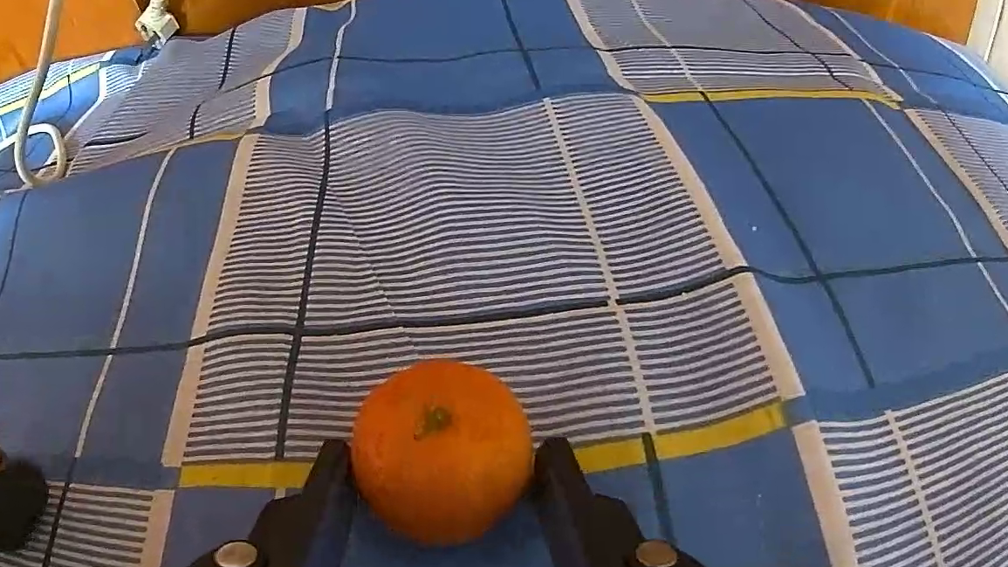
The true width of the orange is 39 millimeters.
